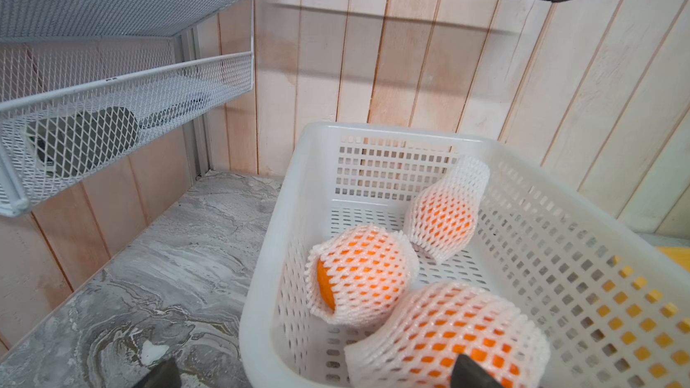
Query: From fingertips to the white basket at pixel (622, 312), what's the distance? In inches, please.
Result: 8.1 inches
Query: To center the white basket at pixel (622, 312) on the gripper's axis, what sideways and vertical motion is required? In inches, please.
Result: right by 7.5 inches, then down by 1.6 inches
